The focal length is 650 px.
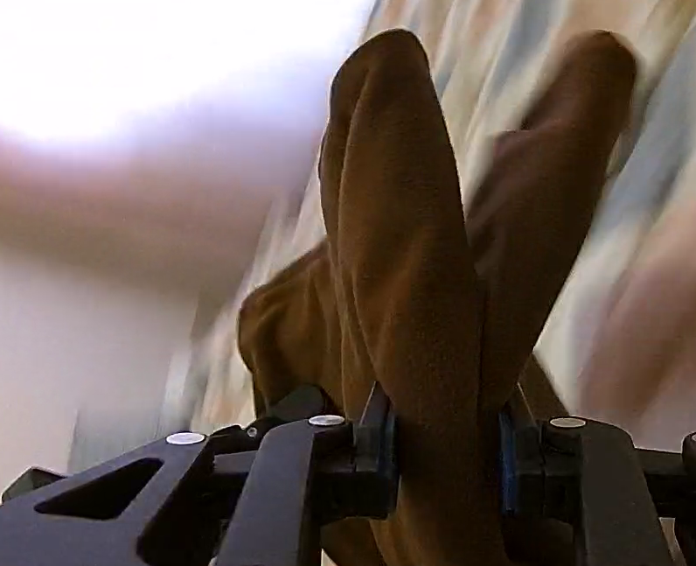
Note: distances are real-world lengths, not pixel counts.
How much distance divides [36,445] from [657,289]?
2008 mm

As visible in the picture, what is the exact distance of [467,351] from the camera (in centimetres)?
11.6

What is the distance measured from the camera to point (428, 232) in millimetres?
122

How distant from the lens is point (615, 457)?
0.281 feet

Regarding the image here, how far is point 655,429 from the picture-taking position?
0.347 meters

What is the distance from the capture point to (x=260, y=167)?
229.7 cm

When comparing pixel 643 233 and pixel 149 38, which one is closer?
pixel 643 233

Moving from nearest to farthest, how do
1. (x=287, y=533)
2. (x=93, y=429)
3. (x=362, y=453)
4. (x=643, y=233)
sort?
1. (x=287, y=533)
2. (x=362, y=453)
3. (x=643, y=233)
4. (x=93, y=429)

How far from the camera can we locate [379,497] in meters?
0.100

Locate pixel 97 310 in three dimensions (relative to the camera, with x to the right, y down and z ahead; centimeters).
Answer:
(-94.9, 10.8, 234.3)

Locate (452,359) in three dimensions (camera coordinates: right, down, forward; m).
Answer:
(0.019, 0.014, 0.116)

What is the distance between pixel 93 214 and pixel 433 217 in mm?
2493

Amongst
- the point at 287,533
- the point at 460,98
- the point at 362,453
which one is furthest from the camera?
the point at 460,98

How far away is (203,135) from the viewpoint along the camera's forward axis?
7.249ft

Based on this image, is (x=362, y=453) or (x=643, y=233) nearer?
(x=362, y=453)

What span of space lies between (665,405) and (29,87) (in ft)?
7.554

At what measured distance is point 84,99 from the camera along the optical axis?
210.7 centimetres

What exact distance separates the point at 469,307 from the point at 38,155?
2.463 meters

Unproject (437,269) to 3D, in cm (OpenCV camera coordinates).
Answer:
(1.6, -0.3, 12.0)

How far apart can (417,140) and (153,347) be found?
2.329 meters

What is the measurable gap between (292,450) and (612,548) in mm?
47

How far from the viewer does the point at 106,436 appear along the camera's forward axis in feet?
6.211
